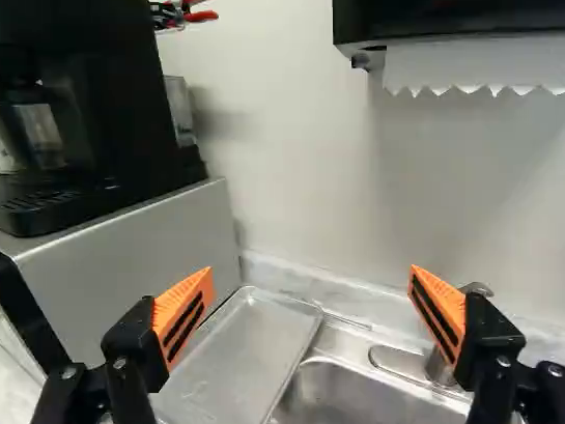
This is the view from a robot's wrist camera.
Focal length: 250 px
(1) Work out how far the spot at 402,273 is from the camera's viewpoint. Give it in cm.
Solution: 50.6
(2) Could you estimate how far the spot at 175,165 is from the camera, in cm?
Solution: 47.7
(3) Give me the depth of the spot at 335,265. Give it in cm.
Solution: 58.4
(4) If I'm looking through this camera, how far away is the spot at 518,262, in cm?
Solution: 39.1
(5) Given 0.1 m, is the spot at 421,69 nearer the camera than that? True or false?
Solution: false
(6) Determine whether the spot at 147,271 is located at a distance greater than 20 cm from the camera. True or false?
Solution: true
